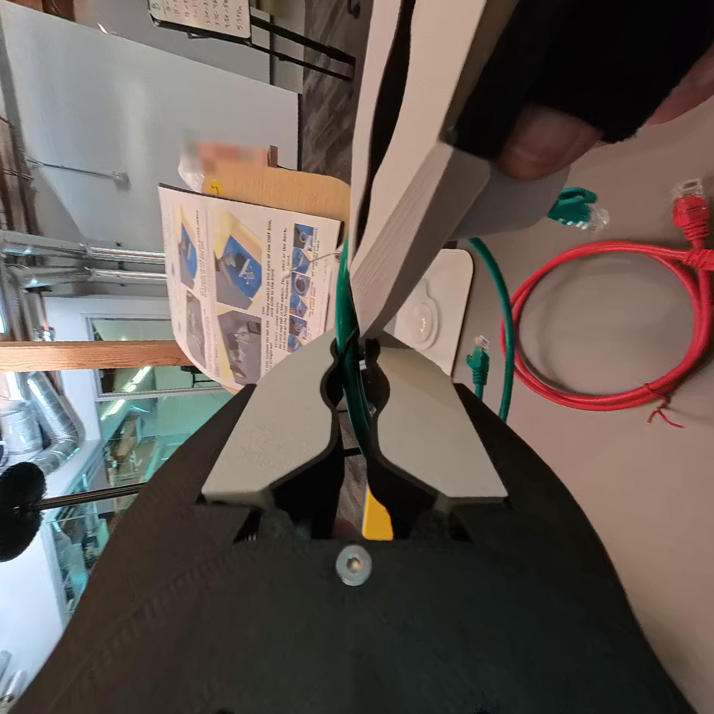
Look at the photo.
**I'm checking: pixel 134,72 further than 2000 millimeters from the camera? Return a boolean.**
true

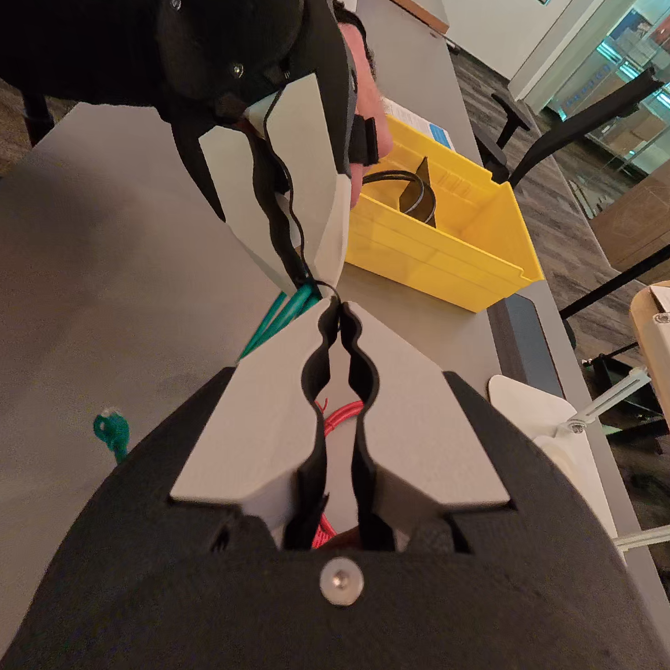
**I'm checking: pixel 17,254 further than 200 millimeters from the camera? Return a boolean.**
true

